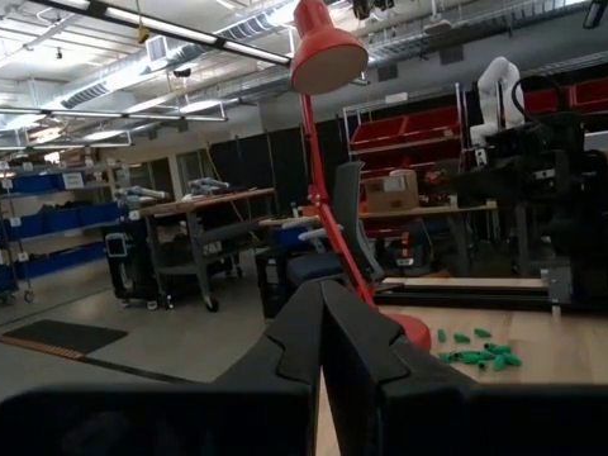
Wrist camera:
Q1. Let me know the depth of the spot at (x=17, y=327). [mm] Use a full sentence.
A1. Relative to the camera, the spot at (x=17, y=327) sits at a depth of 3918mm.

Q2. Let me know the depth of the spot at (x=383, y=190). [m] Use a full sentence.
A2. From the lens, the spot at (x=383, y=190) is about 2.905m away.

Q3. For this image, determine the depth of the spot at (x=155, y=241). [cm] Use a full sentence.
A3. In camera coordinates, the spot at (x=155, y=241) has a depth of 393.6cm.

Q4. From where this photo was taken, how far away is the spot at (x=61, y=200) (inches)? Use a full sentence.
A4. From the lens, the spot at (x=61, y=200) is about 208.0in away.

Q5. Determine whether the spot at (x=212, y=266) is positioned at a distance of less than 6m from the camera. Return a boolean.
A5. True

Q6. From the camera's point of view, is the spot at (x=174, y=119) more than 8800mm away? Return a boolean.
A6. False

